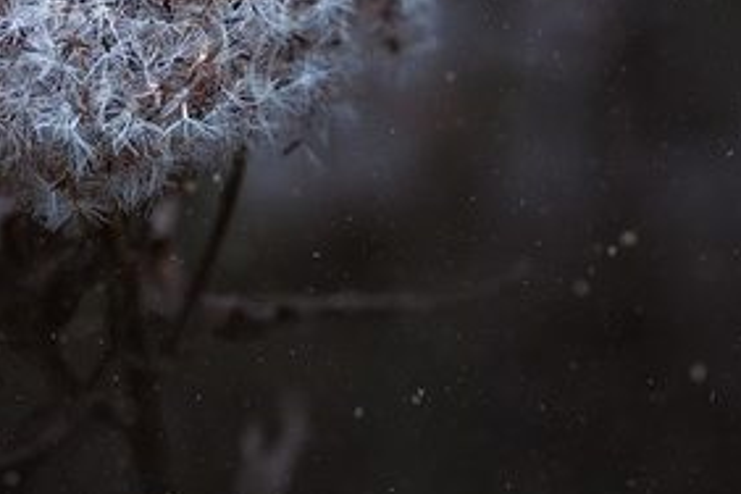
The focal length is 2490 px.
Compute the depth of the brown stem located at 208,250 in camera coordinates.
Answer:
25.6 cm.
